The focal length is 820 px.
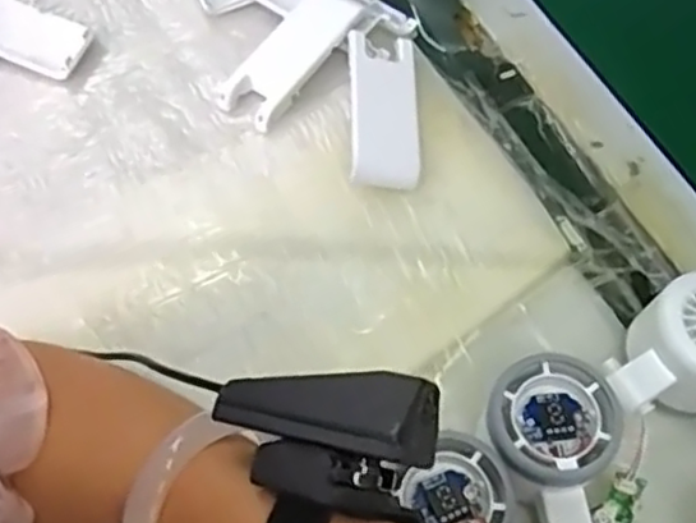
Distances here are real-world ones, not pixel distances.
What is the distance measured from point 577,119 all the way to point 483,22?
0.095 m

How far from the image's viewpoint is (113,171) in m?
0.466

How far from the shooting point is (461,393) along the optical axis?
16.40 inches

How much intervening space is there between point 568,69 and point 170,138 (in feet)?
0.811

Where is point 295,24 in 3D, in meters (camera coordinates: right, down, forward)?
(-0.032, -0.144, 0.498)

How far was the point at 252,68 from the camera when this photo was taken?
0.488 m

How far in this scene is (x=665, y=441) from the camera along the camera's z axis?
15.81 inches

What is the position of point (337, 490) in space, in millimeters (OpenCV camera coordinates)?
(-3, 69, 249)

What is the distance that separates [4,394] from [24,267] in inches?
6.07

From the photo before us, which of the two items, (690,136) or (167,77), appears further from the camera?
(690,136)

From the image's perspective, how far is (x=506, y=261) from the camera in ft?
1.437

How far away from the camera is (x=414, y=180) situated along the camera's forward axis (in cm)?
45.8

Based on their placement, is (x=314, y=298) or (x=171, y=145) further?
(x=171, y=145)

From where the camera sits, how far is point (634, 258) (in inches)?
17.72

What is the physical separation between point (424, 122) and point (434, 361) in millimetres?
141

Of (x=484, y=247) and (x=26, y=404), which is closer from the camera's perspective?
(x=26, y=404)

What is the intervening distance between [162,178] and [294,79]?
0.316 ft

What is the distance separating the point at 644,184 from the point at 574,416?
17.0 cm

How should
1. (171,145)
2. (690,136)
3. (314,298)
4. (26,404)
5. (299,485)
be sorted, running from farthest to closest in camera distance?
(690,136)
(171,145)
(314,298)
(26,404)
(299,485)

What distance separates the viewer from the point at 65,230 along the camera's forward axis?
1.472ft

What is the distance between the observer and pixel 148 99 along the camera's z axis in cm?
49.2

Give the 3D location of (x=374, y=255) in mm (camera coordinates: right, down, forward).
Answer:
(15, -3, 442)

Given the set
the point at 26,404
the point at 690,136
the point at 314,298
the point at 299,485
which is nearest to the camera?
the point at 299,485
